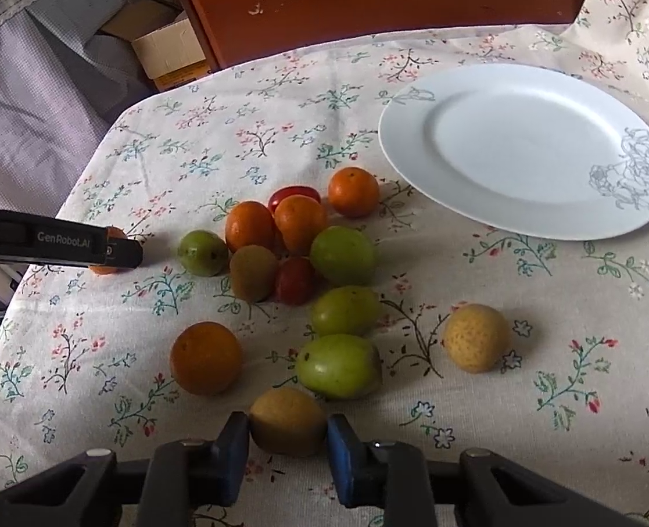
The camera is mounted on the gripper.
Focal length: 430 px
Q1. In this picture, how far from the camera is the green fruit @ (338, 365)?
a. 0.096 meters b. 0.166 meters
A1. b.

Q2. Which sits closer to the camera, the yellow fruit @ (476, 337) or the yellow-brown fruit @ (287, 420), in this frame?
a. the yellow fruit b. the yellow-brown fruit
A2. b.

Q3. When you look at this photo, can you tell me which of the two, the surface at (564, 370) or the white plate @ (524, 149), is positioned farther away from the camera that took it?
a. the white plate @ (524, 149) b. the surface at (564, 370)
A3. a.

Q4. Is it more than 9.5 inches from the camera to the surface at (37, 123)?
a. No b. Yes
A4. b.

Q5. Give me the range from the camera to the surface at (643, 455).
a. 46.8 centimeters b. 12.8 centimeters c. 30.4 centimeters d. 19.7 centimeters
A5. b.

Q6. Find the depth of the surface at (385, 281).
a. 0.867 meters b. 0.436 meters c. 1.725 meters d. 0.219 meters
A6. d.

